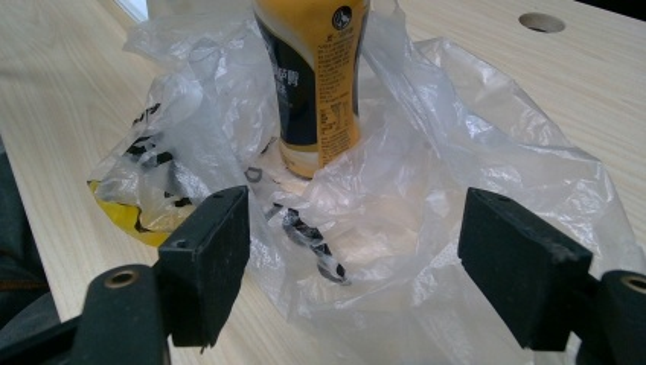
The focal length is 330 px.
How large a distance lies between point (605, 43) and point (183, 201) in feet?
1.453

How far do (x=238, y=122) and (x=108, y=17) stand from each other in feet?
1.142

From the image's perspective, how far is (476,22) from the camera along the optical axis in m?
0.386

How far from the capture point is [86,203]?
0.232 meters

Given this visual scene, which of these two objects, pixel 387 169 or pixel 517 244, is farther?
pixel 387 169

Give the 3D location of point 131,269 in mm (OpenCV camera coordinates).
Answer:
(-38, 18, 66)

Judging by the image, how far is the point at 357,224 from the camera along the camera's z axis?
0.667ft

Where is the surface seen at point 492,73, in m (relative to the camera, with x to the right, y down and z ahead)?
(0.111, -0.071, 0.214)

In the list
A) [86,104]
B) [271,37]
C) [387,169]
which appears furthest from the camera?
[86,104]

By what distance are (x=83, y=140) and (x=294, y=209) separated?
0.214 m

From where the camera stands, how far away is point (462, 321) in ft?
0.546

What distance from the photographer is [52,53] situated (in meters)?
0.365

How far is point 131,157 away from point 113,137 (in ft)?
0.433

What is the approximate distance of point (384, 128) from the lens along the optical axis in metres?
0.219

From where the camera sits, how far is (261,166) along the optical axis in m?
0.239

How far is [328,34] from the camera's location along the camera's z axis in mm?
161

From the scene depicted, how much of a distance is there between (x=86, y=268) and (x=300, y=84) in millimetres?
170

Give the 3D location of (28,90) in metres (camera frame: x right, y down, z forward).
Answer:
(-0.288, -0.090, 0.322)

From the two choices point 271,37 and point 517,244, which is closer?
point 517,244

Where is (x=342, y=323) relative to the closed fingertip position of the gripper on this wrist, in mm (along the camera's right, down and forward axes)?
(1, 67, 60)

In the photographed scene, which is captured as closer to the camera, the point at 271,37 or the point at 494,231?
the point at 494,231

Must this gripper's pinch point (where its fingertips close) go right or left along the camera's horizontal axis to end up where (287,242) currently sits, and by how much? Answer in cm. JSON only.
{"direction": "left", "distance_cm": 2.7}

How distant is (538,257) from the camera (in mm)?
61

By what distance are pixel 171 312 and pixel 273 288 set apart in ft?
0.258

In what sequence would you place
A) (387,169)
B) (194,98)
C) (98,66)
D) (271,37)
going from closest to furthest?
(271,37)
(194,98)
(387,169)
(98,66)

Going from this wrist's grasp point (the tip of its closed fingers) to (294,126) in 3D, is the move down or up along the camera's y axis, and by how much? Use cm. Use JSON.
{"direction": "up", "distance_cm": 4.1}

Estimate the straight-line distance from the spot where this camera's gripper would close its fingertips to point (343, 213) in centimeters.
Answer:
9.1
